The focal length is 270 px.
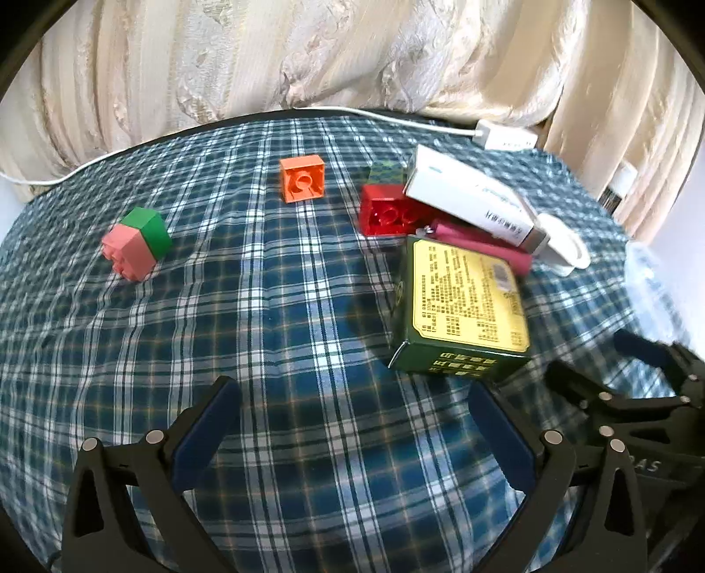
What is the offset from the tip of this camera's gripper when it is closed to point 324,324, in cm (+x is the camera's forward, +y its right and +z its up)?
(0.8, -1.5, 2.2)

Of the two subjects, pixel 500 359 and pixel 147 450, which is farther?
pixel 500 359

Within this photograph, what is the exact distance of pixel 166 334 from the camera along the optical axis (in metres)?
0.122

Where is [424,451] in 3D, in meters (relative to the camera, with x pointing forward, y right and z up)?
(0.104, 0.031, -0.068)

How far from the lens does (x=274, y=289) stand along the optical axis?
0.147m

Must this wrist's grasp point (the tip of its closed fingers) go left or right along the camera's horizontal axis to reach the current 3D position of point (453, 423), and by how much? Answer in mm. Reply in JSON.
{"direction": "right", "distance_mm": 48}

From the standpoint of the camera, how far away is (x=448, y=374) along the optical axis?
126 millimetres

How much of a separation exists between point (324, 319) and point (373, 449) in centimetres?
6.9

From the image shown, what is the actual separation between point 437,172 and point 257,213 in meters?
0.131

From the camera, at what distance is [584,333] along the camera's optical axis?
153 millimetres

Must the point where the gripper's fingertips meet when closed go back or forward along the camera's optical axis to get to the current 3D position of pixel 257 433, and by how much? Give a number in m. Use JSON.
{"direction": "back", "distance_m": 0.029}

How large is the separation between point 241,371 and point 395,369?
7.3 centimetres

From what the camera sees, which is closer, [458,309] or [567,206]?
[458,309]

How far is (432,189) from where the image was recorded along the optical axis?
0.145 m

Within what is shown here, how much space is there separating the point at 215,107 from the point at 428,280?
442 mm

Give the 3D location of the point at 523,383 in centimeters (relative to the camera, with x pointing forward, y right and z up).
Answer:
(12.6, 9.6, -4.8)

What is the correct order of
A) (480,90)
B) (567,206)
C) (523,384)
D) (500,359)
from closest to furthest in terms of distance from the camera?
(500,359) < (523,384) < (567,206) < (480,90)

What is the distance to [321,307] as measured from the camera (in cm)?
14.4

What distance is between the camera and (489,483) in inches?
3.69

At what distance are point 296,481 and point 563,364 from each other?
0.153 m

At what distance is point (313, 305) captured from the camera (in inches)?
5.68

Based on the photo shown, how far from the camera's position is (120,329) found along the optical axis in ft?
0.390

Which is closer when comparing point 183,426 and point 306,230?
point 183,426

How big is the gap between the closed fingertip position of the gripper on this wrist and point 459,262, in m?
0.077

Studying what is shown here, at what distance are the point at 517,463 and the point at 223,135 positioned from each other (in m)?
0.430

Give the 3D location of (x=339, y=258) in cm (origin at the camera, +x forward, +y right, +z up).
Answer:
(16.7, -0.9, 2.5)

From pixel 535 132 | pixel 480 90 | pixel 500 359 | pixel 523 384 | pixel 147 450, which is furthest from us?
pixel 535 132
